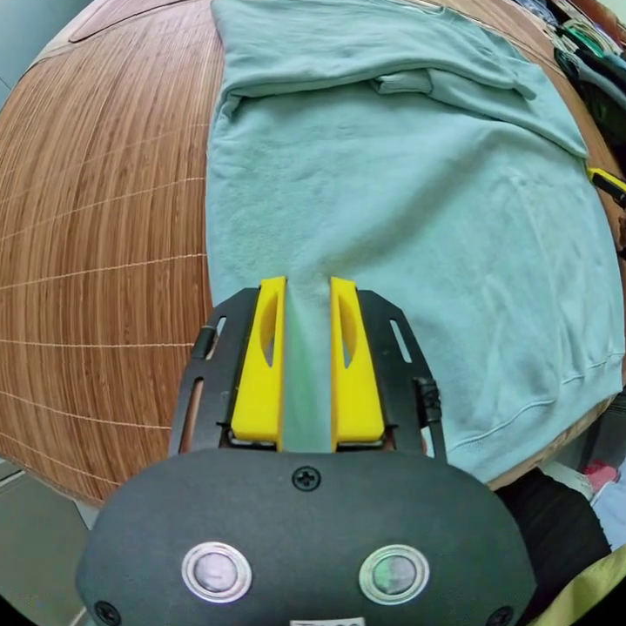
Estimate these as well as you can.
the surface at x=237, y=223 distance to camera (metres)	0.16
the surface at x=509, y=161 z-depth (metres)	0.18
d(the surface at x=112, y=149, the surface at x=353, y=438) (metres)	0.30
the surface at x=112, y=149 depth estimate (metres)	0.16
